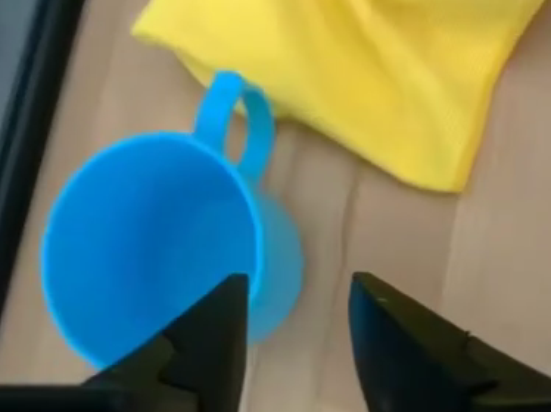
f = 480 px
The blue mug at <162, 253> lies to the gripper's left.
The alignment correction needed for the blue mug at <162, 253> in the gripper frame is 4.7 centimeters left and 2.4 centimeters down.
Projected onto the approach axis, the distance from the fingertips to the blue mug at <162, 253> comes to 7.3 centimeters.
